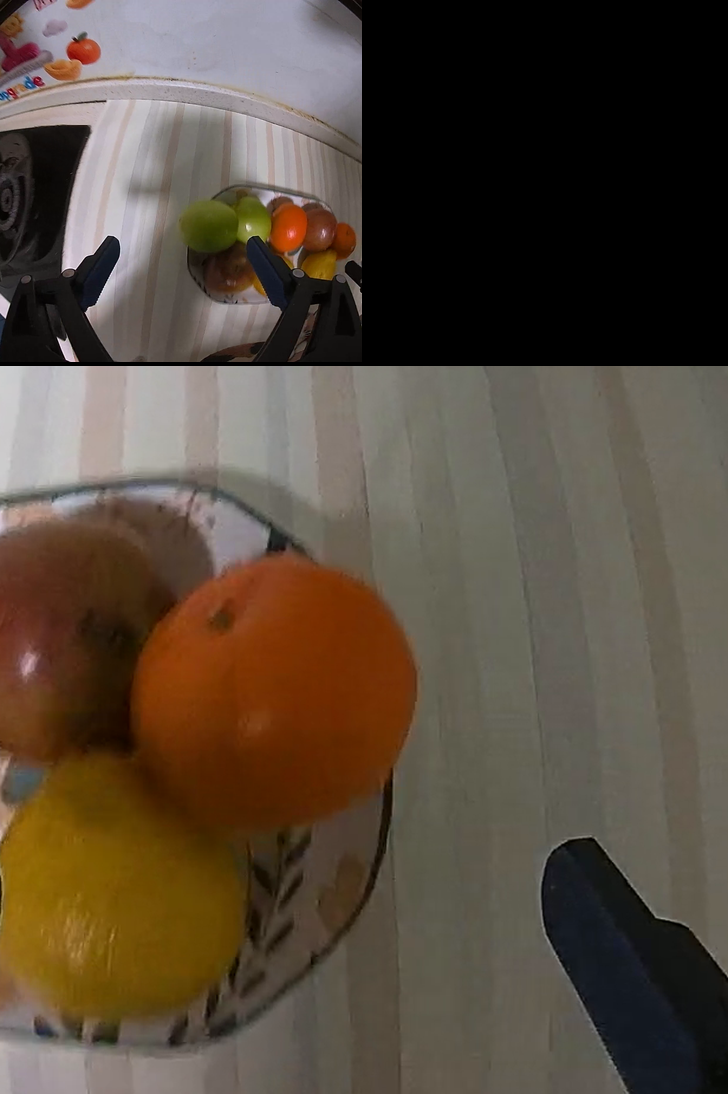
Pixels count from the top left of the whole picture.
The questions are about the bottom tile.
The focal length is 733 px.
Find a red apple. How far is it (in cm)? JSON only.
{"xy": [47, 632], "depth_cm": 15.8}
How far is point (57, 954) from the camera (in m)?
0.144
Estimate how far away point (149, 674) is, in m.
0.152
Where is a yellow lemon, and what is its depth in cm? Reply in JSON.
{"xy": [113, 888], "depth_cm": 14.2}
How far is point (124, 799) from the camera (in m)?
0.148
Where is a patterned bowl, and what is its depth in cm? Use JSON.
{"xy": [345, 904], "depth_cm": 17.0}
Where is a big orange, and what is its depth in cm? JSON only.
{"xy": [273, 692], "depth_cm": 13.8}
